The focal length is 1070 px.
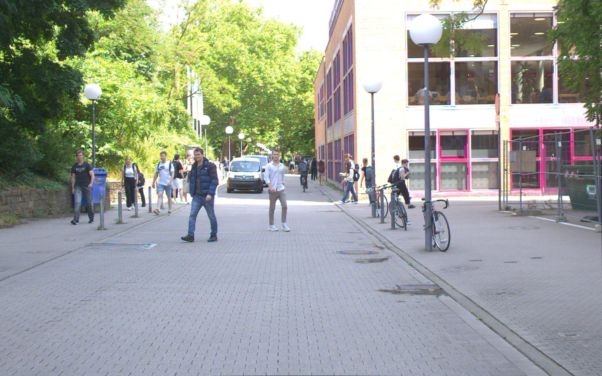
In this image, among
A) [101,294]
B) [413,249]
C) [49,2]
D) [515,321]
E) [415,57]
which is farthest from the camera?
[415,57]

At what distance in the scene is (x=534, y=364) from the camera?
8230 millimetres

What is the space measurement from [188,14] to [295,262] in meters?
64.9

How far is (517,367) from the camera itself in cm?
813

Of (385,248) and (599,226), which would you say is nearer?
(385,248)

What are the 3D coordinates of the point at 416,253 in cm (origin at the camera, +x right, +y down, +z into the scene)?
(198, 116, 1811)

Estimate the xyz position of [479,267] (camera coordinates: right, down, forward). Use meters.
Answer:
(2.56, 1.17, 15.23)

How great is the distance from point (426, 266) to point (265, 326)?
6.08 metres

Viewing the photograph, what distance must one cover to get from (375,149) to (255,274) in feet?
93.1

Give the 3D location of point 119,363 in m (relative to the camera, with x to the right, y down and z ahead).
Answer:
(-1.38, 1.37, 8.26)

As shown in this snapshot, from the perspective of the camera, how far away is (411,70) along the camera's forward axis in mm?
42821

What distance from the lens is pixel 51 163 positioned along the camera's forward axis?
103 feet

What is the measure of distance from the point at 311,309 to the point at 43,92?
21474 millimetres

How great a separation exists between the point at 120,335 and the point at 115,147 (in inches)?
1280

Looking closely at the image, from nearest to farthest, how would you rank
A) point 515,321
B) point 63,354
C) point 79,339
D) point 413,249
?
point 63,354 < point 79,339 < point 515,321 < point 413,249

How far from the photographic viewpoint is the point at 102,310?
36.9ft

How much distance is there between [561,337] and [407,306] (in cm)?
270

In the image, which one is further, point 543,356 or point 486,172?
point 486,172

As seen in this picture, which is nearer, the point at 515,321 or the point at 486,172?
the point at 515,321

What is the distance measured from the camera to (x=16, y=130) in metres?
30.1

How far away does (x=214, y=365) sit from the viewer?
26.6 feet

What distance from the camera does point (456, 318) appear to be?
1068 centimetres

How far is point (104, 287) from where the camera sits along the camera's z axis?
43.8 feet
